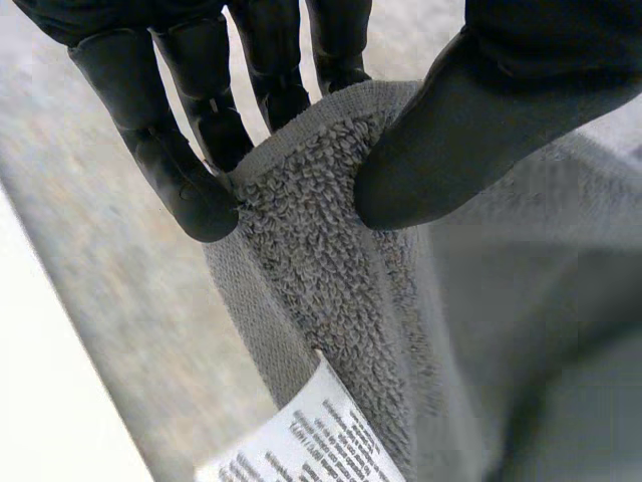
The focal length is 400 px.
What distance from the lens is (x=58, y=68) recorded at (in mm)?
598

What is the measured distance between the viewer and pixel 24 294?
551 millimetres

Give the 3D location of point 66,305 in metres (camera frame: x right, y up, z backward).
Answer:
(-0.371, -0.089, -0.568)

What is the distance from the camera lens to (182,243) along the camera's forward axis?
587 millimetres

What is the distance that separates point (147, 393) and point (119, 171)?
33.1cm

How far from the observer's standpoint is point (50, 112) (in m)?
0.592

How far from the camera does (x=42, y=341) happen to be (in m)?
0.544

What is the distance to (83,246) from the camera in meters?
0.578

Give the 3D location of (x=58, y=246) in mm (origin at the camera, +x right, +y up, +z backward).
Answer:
(-388, -3, -576)

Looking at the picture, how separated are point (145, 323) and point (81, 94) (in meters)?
0.363

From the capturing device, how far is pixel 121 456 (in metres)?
0.518

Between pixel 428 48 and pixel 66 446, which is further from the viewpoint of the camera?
pixel 428 48

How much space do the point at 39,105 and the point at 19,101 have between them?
1.16 inches

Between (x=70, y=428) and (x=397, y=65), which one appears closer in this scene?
(x=70, y=428)

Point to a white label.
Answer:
(302,442)

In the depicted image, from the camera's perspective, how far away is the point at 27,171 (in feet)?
1.913

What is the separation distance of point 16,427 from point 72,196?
12.66 inches
